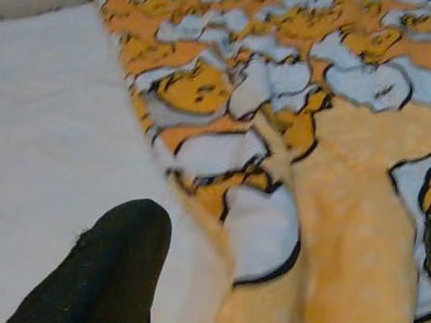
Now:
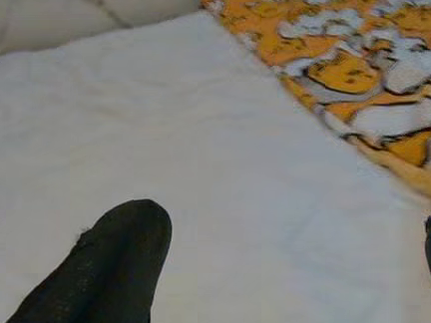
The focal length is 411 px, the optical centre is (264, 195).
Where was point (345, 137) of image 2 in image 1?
[166, 173]
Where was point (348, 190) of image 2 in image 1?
hidden
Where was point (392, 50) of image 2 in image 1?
[249, 64]
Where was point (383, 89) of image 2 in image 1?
[226, 111]
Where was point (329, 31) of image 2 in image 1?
[203, 36]
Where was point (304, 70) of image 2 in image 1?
[155, 83]
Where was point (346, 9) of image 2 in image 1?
[235, 10]
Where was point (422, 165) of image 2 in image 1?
[220, 222]
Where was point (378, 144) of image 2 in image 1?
[192, 186]
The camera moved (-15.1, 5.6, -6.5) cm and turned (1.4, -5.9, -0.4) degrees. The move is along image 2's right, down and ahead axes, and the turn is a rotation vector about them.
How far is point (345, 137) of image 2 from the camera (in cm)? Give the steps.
In image 1: (166, 173)
Lens distortion: small
Without the rotation = (166, 173) rotated by (-1.4, 5.9, 0.4) degrees = (210, 183)
Disparity in x = 210 - 345 = -135 px
Pixels from centre = 210 - 264 = -54 px
Depth = (focal length * move right - pixels from centre * move ahead) / disparity = (411 * (-15.1) - (-54) * (-6.5)) / (-135) = (-6206.1 - 351) / (-135) = -6557.1 / (-135) = 48.6 cm
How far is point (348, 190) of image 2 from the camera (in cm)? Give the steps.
In image 1: hidden, so can't triangulate
Depth: about 40.7 cm
